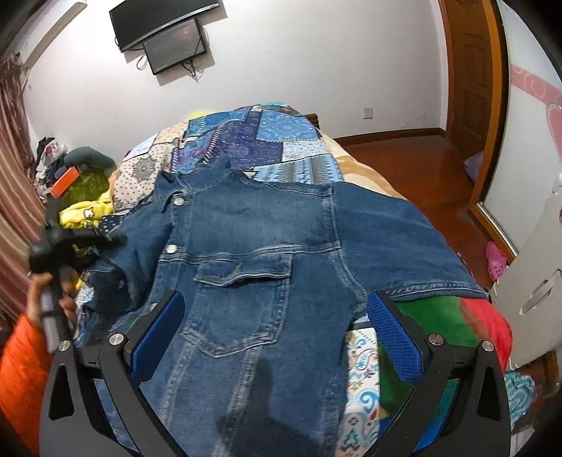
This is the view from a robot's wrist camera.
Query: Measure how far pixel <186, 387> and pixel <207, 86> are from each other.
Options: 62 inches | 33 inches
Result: 62 inches
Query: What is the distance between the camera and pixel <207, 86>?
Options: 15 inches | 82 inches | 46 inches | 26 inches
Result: 46 inches
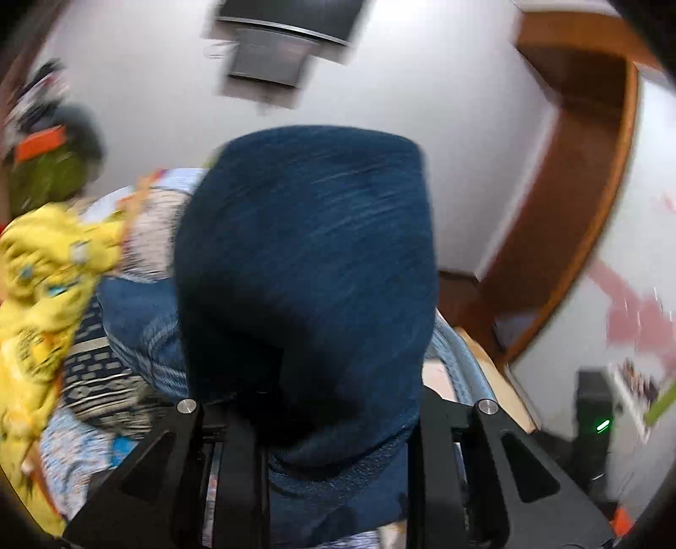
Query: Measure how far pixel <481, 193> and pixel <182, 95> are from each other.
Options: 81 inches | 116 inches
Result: 81 inches
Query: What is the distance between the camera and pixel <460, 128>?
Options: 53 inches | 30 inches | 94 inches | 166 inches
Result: 53 inches
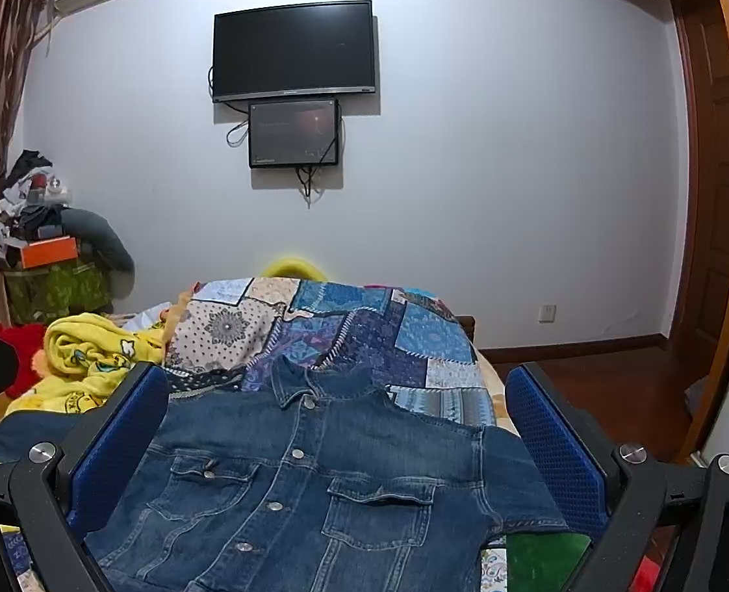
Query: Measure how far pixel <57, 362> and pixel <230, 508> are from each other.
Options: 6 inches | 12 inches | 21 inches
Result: 21 inches
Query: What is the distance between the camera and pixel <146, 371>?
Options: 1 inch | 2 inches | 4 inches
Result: 4 inches
